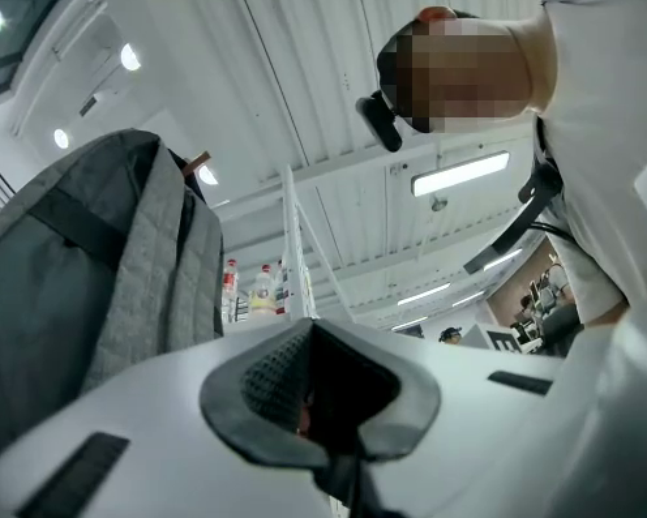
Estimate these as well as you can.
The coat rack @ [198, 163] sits 0.322 m from the camera.
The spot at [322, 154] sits 1.643 m from the camera.
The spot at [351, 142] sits 1.584 m from the camera.
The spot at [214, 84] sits 0.965 m from the camera.
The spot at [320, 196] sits 2.058 m from the camera.
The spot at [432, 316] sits 6.709 m from the camera.
